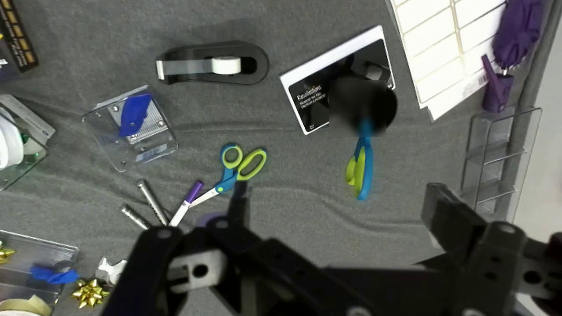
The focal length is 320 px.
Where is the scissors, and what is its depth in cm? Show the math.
Pixel: (360, 165)
Edges: (358, 199), (361, 126)
Size in pixels = √((361 - 358)² + (199 - 126)²) = 73 px
Physical size ≈ 11.9 cm
Depth = focal length · physical size / size in pixels = 320 · 11.9 / 73 = 52.2 cm
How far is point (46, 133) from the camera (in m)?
0.497
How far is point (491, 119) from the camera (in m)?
0.746
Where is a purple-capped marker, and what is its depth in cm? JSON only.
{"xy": [198, 185], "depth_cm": 61.9}
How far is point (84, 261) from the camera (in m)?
0.646
